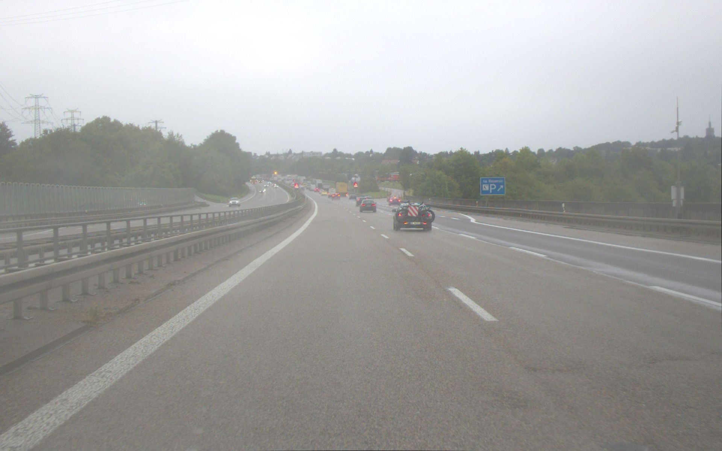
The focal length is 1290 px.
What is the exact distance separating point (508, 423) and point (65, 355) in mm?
5359

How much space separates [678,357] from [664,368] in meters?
0.80

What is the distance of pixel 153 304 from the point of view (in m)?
18.6

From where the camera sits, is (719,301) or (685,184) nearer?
(719,301)

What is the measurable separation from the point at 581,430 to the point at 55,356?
5.90m

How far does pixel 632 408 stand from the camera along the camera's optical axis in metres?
9.62

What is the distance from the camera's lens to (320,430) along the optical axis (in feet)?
28.3

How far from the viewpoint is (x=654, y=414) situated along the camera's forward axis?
931 cm

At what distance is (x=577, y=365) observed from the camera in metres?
12.0

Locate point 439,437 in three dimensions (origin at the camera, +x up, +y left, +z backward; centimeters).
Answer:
(-140, -53, -838)

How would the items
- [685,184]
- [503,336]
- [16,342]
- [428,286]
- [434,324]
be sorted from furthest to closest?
[685,184] > [428,286] > [434,324] > [503,336] > [16,342]

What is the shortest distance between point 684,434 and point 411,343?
5498 mm

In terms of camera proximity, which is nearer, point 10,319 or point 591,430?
point 591,430

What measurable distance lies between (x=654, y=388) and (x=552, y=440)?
251 centimetres

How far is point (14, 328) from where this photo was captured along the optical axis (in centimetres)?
1430

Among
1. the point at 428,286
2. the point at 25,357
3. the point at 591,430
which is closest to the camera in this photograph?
the point at 591,430

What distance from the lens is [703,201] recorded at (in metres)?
56.6

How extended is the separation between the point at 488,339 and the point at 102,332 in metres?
4.38

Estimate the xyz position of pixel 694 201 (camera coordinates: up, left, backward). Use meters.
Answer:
(0.85, -14.90, -57.16)

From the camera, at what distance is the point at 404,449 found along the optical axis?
7.88 m

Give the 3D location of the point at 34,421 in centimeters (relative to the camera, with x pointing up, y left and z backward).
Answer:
(-138, 225, -893)

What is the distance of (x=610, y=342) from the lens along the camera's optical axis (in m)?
14.2
